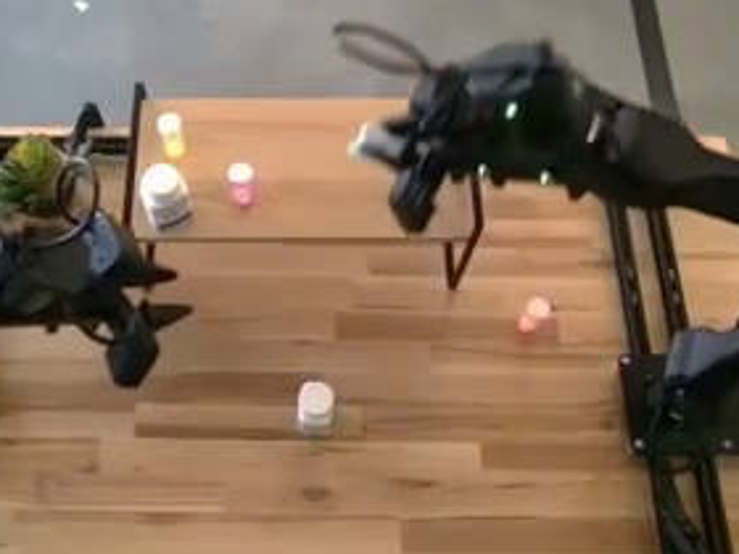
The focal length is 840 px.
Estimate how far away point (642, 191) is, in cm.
67.2
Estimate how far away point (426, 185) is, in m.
0.750
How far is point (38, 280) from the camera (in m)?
0.675
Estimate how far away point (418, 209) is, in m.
0.746
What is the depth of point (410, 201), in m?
0.735
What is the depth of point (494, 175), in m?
0.745
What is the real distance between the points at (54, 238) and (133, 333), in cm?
12.4
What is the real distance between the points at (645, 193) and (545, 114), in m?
0.105
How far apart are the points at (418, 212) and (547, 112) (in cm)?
14.2
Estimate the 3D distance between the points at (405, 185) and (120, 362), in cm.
30.6
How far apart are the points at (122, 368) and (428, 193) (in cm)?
32.1
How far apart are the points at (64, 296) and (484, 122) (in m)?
0.408
